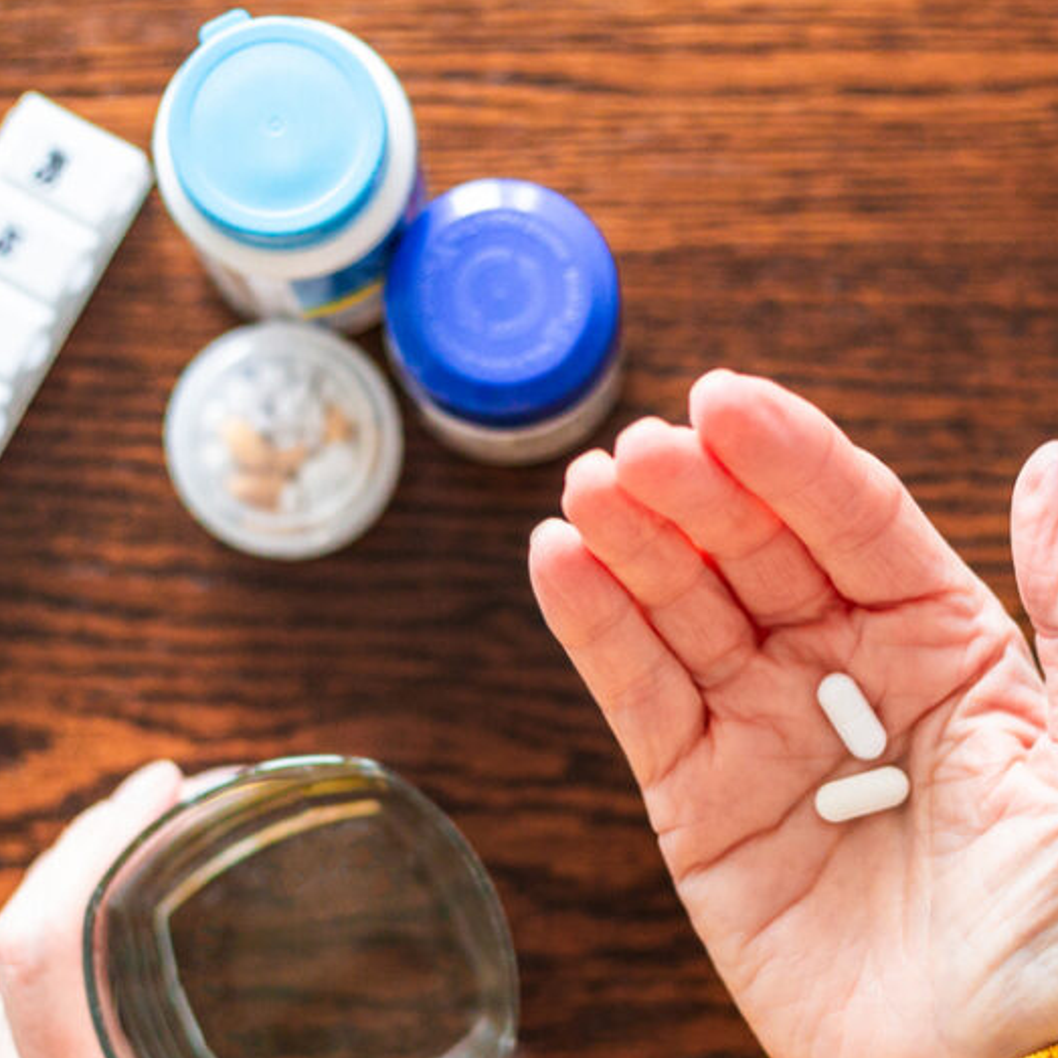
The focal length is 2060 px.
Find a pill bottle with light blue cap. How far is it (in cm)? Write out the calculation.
Position in the image: (288, 166)
Endpoints: (245, 11), (334, 328)
Apparent size = √((334 - 245)² + (328 - 11)²) = 329 px
Physical size ≈ 8.0 cm
Depth = focal length · physical size / apparent size = 2060 · 8.0 / 329 = 50.1 cm
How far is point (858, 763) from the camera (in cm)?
49.0
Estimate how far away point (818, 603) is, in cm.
48.5
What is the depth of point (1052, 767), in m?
0.453
